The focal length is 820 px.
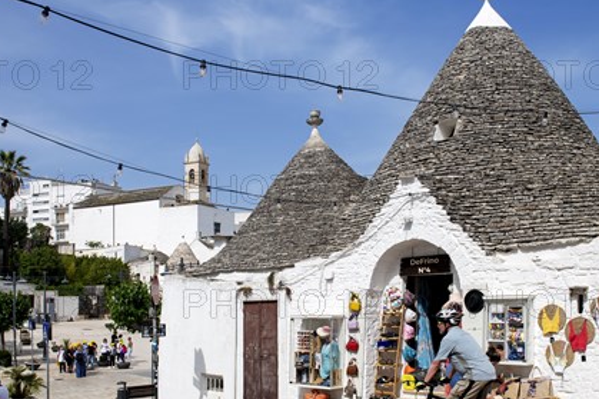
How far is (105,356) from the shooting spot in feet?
127

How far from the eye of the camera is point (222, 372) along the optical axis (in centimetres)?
1747

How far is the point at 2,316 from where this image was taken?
127 feet

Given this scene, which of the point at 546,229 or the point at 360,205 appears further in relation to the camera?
the point at 360,205

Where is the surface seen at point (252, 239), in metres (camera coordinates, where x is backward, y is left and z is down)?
(-20.54, 1.18, 1.00)

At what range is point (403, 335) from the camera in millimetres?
14895

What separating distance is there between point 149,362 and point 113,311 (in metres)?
5.22

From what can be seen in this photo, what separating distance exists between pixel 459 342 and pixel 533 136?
8207mm

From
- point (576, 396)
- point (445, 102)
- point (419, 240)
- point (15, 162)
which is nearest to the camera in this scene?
point (576, 396)

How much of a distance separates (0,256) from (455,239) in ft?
222

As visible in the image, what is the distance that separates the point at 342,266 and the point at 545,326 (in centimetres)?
432

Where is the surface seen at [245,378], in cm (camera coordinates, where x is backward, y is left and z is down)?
(-1684, 112, 368)

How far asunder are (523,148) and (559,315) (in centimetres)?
450

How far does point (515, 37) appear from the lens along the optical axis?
60.8ft

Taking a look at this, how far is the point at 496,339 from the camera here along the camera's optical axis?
13014 mm

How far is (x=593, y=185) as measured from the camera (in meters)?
15.1

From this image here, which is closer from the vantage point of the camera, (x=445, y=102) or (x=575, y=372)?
(x=575, y=372)

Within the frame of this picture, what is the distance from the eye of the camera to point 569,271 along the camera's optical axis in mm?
12487

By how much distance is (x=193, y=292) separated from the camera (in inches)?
722

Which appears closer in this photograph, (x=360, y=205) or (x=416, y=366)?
(x=416, y=366)

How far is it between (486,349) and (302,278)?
4.31 m

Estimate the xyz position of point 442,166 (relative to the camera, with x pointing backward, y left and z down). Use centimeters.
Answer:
(-1626, -284, -65)

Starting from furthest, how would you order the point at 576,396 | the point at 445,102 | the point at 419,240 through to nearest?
1. the point at 445,102
2. the point at 419,240
3. the point at 576,396
